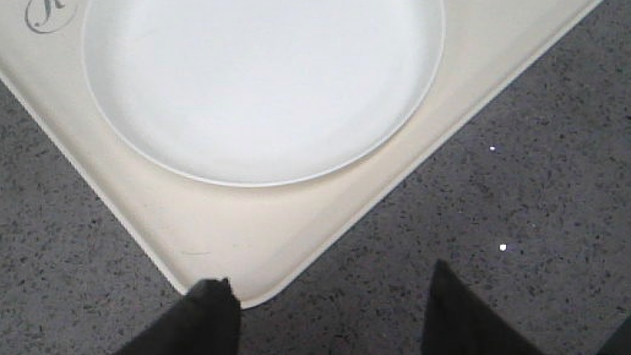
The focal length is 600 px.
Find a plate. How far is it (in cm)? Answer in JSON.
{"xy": [259, 53], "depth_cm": 32.1}
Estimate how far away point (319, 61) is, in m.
0.317
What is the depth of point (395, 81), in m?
0.308
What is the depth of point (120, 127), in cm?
29.1
